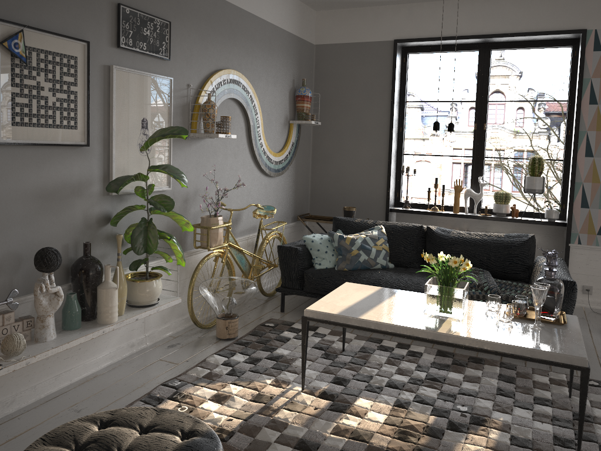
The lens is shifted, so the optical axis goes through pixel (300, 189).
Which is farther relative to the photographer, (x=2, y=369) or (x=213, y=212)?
(x=213, y=212)

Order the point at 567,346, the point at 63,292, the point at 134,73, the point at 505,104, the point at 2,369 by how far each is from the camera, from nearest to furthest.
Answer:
the point at 2,369 < the point at 567,346 < the point at 63,292 < the point at 134,73 < the point at 505,104

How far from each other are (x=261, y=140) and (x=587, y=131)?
309 cm

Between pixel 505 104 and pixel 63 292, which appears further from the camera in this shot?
pixel 505 104

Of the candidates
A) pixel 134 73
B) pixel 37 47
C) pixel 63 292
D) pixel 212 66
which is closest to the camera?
pixel 37 47

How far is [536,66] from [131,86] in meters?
34.4

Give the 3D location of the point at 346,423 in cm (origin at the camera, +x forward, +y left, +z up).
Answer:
(268, -24, -120)

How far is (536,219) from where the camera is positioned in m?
5.18

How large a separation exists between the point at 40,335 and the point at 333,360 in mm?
1809

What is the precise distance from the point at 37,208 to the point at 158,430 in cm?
145

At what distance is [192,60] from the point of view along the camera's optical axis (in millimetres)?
3950

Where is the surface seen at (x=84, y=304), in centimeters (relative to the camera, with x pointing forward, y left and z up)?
(296, 123, -65)

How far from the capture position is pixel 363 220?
4.85 meters

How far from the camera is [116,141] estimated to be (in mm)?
3263

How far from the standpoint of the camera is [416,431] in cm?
262

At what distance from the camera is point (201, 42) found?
403cm

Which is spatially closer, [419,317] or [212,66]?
[419,317]

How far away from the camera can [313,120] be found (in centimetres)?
551

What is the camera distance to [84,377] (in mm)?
3133

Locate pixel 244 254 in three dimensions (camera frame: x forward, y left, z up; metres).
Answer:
(4.45, 0.48, -0.55)

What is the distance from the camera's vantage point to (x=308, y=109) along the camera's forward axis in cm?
555

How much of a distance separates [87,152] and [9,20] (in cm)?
83

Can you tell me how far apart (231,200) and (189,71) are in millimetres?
1212
